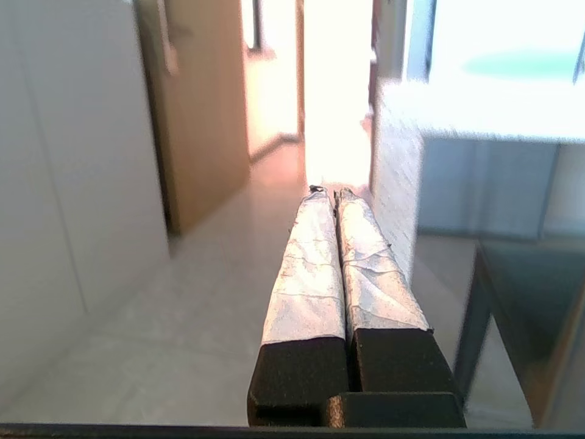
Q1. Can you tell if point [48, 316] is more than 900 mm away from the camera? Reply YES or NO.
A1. YES

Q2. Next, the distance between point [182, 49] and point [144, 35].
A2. ~21.6 cm

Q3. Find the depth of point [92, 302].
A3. ~141.0 cm

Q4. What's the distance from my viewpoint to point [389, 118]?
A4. ~33.7 cm

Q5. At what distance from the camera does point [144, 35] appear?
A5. ~181.3 cm

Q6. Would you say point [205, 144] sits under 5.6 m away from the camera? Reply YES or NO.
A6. YES

